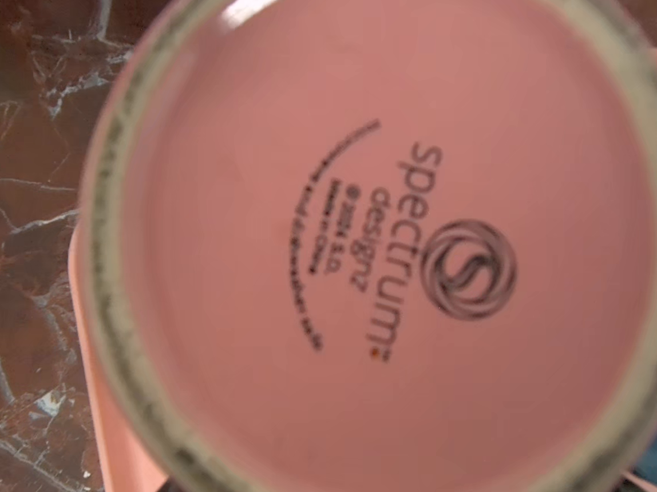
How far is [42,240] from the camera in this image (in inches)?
6.81

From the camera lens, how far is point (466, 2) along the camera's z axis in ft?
0.16

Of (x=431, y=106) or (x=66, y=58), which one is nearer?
(x=431, y=106)

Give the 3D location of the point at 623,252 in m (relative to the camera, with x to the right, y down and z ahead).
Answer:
(0.036, 0.001, 0.047)

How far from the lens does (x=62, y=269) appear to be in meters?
0.17

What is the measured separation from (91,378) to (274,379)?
14.0 cm

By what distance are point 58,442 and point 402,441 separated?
183mm

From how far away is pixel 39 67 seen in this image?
0.18 metres

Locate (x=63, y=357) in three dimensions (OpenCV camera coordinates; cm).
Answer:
(-11.6, 4.6, 17.0)

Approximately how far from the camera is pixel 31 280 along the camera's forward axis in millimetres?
172

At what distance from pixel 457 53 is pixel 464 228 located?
2.1 centimetres

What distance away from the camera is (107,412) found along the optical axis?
6.16 inches

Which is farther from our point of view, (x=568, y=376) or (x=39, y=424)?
(x=39, y=424)

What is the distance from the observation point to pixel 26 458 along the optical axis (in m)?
0.17

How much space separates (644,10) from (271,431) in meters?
0.22

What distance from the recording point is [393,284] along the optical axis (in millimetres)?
51

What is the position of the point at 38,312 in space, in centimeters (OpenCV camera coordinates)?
(-12.8, 2.7, 17.1)

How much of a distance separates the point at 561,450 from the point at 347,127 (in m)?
0.05

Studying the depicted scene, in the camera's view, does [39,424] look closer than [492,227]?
No

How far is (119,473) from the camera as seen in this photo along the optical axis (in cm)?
15.6
